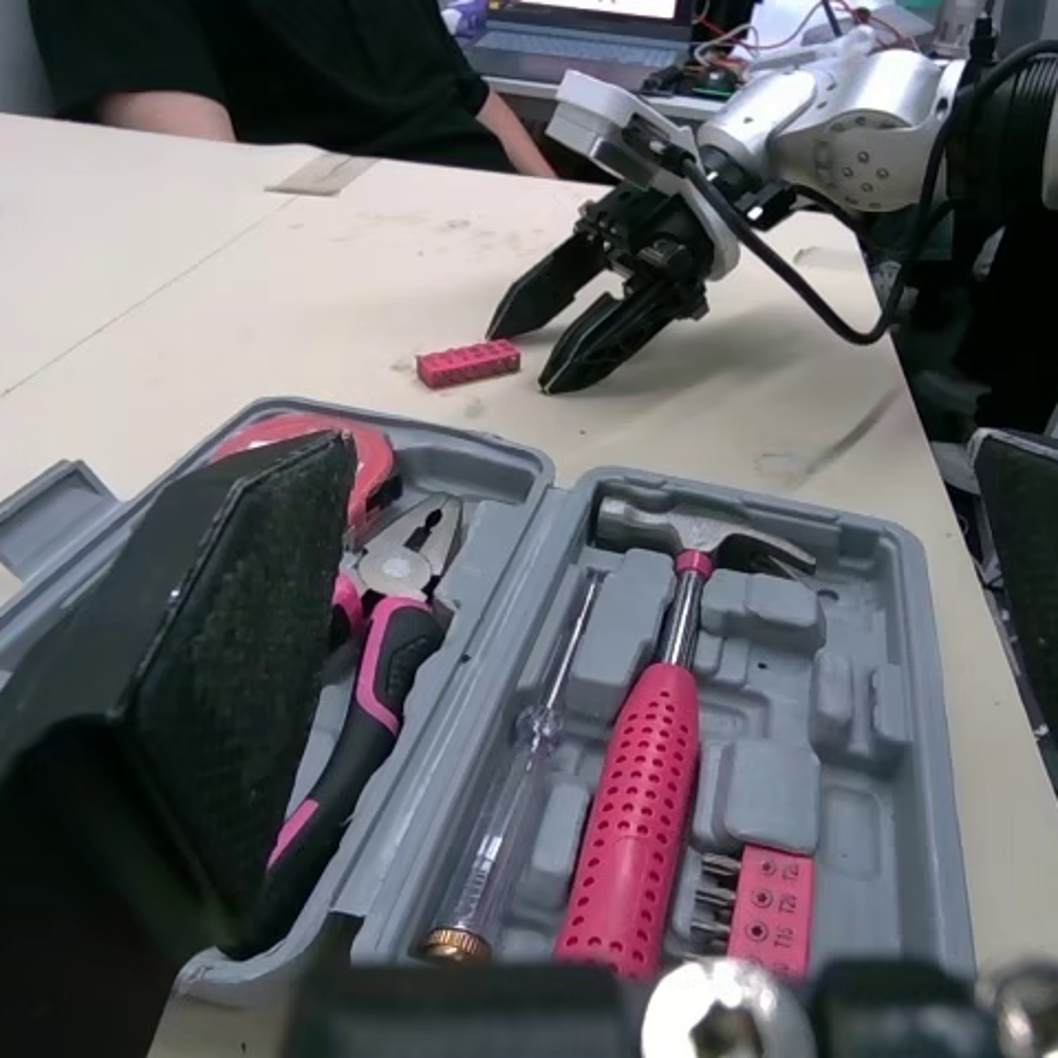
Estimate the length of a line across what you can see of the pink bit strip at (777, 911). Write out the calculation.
True size ~ 1.6 cm
Edges: (736, 904), (812, 917)
Size in pixels = sqrt((812 - 736)**2 + (917 - 904)**2) = 77 px
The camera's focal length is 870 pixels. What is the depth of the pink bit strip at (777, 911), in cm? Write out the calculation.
Distance = focal length * true size / size in pixels = 870 * 1.6 / 77 = 18.1 cm
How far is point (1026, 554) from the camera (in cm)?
8.8
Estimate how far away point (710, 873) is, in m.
0.19
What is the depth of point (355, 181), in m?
0.62
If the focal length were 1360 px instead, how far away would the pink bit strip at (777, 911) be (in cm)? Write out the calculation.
Distance = focal length * true size / size in pixels = 1360 * 1.6 / 77 = 28.3 cm
